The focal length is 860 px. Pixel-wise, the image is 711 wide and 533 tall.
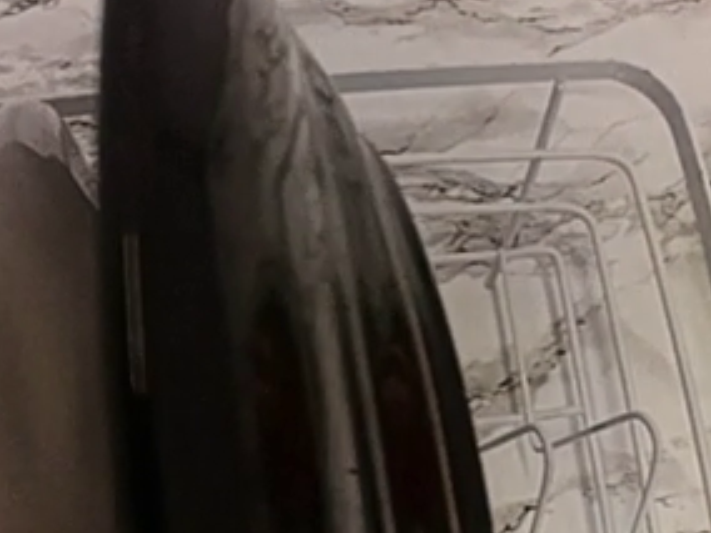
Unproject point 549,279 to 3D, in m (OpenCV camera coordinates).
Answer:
(0.076, 0.005, 0.335)

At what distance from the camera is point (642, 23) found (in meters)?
0.390

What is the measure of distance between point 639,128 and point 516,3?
0.085 metres

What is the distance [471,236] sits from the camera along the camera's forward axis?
34.1 centimetres

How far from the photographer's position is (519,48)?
380mm

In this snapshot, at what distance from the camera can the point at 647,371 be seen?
0.320m

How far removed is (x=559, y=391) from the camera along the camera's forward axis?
0.316 m

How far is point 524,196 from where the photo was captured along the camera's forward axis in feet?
1.145

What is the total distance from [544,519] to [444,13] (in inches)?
9.00

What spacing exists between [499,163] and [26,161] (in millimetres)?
257

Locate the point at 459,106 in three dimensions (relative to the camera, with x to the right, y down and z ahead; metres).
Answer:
(0.044, -0.069, 0.366)

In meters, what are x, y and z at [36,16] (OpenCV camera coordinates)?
(-0.153, -0.118, 0.382)

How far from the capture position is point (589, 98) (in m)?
0.370

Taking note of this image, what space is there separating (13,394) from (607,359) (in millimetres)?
264

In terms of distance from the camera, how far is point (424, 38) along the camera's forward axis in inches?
14.99

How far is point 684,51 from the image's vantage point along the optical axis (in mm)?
384
